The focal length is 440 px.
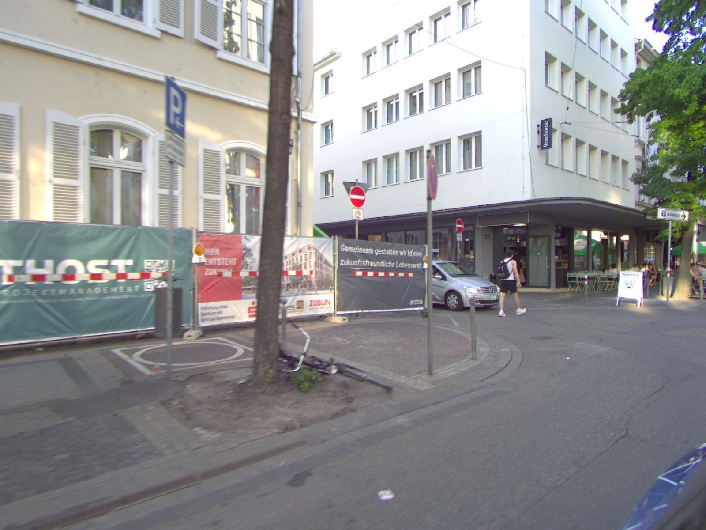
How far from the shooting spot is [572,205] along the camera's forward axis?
18628 millimetres

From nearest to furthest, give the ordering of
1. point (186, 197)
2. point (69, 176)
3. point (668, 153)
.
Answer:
point (69, 176)
point (186, 197)
point (668, 153)

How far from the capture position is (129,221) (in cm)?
809

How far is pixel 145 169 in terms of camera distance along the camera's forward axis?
8.26 meters

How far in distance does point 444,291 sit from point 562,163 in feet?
34.0

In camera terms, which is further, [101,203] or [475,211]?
[475,211]

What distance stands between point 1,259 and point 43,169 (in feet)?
5.56

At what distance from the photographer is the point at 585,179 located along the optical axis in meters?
22.3

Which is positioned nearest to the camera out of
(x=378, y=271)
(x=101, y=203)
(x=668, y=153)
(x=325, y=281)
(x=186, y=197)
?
(x=101, y=203)

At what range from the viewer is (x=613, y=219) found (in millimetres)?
25156

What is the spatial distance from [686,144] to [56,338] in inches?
877

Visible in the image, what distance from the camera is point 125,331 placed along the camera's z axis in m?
7.73

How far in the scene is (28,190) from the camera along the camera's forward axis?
6800 millimetres

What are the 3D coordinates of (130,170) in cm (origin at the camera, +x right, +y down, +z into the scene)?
(-424, -173, 805)

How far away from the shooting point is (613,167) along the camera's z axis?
81.9 ft

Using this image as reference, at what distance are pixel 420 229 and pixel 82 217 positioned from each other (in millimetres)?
22267

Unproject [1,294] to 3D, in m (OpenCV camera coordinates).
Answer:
(-5.12, 0.41, 6.03)

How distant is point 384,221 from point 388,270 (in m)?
13.1

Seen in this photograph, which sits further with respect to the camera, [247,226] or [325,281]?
[247,226]

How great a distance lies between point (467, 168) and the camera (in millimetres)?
20841

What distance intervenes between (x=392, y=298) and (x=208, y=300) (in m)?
5.26

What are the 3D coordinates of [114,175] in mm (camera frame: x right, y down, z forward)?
(-4447, -1611, 7867)
